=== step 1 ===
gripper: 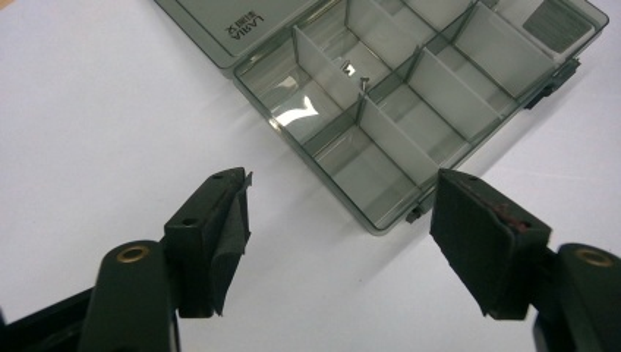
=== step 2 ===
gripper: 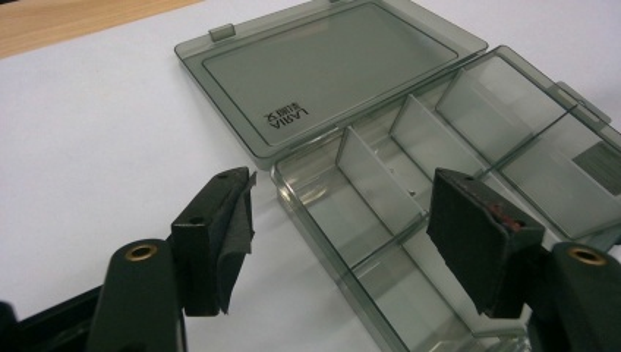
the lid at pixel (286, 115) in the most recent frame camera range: 0.21 m
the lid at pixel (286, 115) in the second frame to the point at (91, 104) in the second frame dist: 0.14 m
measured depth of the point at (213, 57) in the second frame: 0.24 m
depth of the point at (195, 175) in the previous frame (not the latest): 0.22 m
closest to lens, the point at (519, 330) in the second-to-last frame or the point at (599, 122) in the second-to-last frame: the point at (519, 330) in the second-to-last frame
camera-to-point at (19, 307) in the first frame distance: 0.20 m
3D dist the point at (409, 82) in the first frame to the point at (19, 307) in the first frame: 0.29 m
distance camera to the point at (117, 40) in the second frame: 0.25 m
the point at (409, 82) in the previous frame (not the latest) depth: 0.23 m
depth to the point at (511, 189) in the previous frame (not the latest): 0.21 m
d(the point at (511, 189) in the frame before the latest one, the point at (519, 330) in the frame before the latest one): 0.09 m
